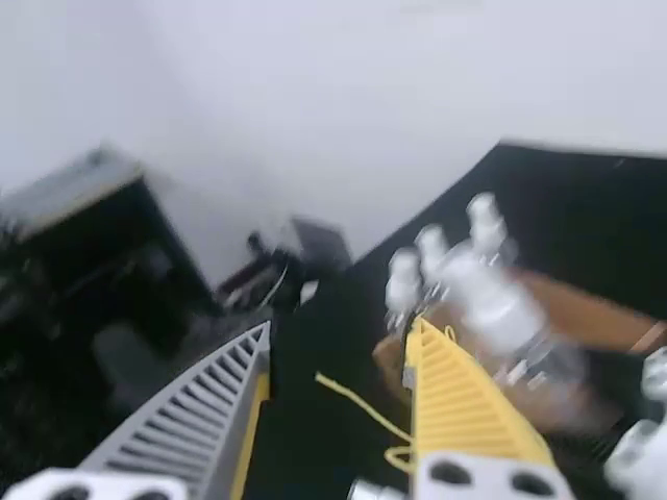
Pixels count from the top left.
What's the range from the camera to the spot at x=80, y=177?
A. 3.2 feet
B. 4.6 feet

B

Between the spot at x=80, y=245 and the spot at x=181, y=40, which is at greater depth?
A. the spot at x=80, y=245
B. the spot at x=181, y=40

A

What distance is the spot at x=391, y=252 from the camera at?
A. 4.6 feet
B. 3.0 feet
C. 2.0 feet
D. 6.9 feet

C

